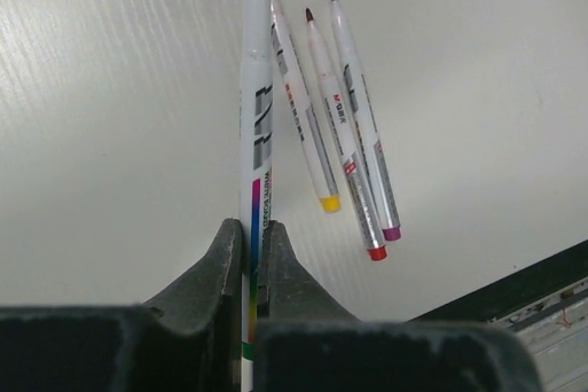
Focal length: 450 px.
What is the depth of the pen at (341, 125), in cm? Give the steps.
Real span ≈ 13.4 cm
Opposite edges: (310, 11), (378, 259)
Span in the image = √((378 − 310)² + (259 − 11)²) = 257 px
Depth = focal length × real span / span in the image = 450 × 13.4 / 257 = 23.5 cm
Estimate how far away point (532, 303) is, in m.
0.277
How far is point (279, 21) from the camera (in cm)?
22.1
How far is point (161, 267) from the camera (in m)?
0.217
